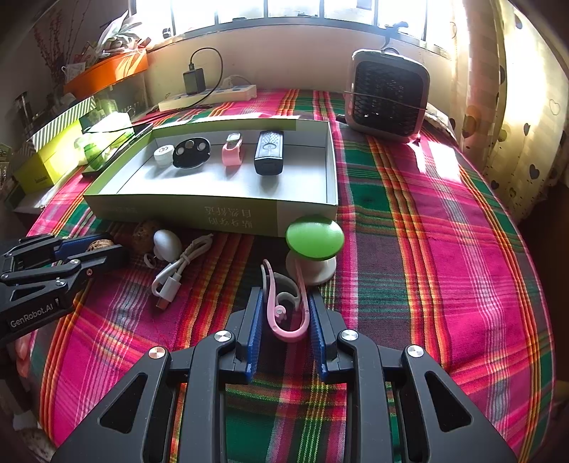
Q1. which is nearer, the pink clip @ (275, 312) or the small heater
A1. pink clip

Q2. Calculate the distance from the small heater @ (388, 86) to the pink clip @ (275, 312). Report lengths in mm. Digits only.
A2. 297

Q3. How wide do my fingers need to spread to hold the black remote @ (269, 148), in mm? Digits only.
A3. 25

Q4. Estimate the distance from the camera to the black remote @ (269, 148). Report lengths in mm. Digits only.
A4. 200

